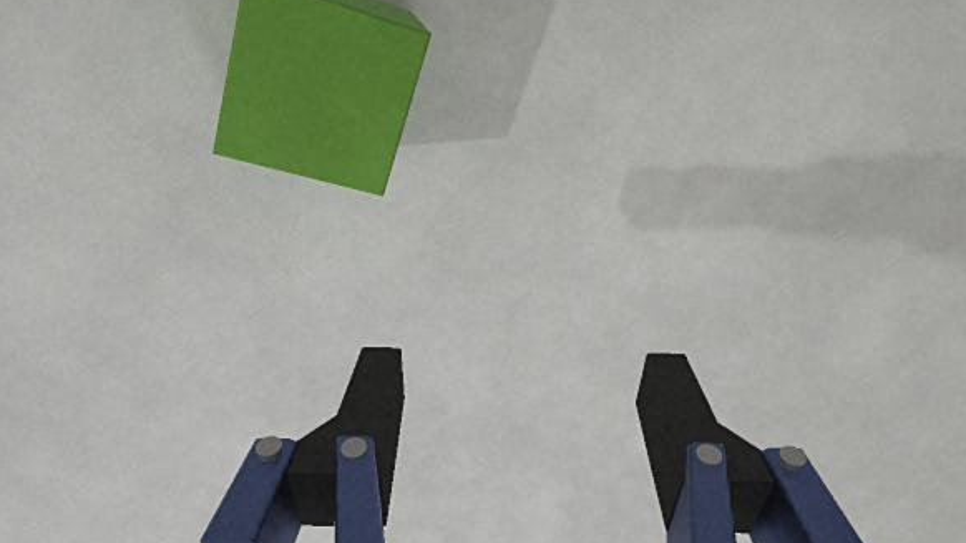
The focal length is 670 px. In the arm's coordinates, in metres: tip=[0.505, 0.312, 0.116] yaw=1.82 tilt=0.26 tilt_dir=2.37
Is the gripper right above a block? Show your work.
Block: pixel (317, 78)
Spot straight below the gripper: (447, 207)
Gap right in the picture ≈ -0.040 m
Gap up in the picture ≈ 0.054 m
Picture right, in the arm's axes = (cos(yaw), sin(yaw)) = (cos(1.82), sin(1.82)) = (-0.247, 0.969)
Picture up, in the arm's axes = (-sin(yaw), cos(yaw)) = (-0.969, -0.247)
Move = gap right * picture right + gap up * picture up = -0.040 * (-0.247, 0.969) + 0.054 * (-0.969, -0.247) = (-0.042, -0.052) m
New position = tip + move = (0.505, 0.312) + (-0.042, -0.052) = (0.463, 0.260) m
Distance to move = sqrt((-0.042)^2 + (-0.052)^2) = 0.067 m
Lined up (within 0.02 m)? 0.067 >= 0.02, so no
